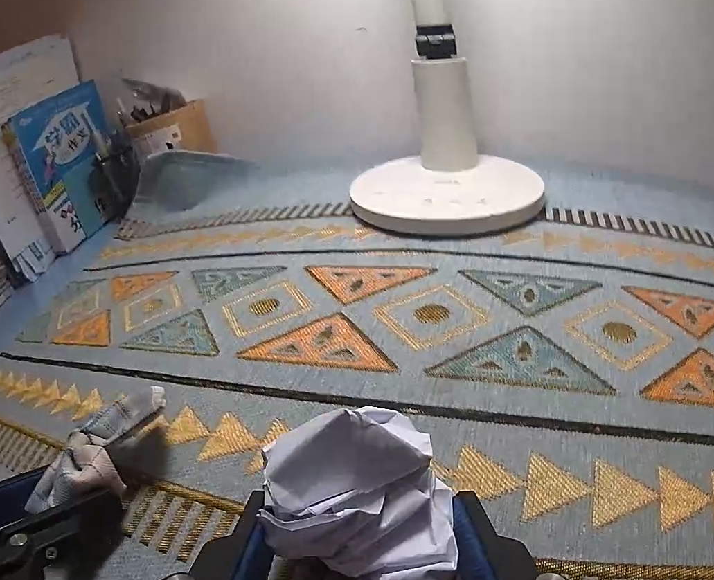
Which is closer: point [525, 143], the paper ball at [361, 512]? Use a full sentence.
Of point [525, 143] and the paper ball at [361, 512], the shallower in depth is the paper ball at [361, 512].
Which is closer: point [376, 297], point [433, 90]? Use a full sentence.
Of point [376, 297] and point [433, 90], the shallower in depth is point [376, 297].
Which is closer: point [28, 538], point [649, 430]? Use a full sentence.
Of point [28, 538] and point [649, 430], the shallower in depth is point [28, 538].
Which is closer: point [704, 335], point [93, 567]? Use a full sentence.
Of point [704, 335] and point [93, 567], the shallower in depth is point [93, 567].
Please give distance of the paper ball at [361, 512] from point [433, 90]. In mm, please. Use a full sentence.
The Euclidean distance from the paper ball at [361, 512] to point [433, 90] measures 322 mm.
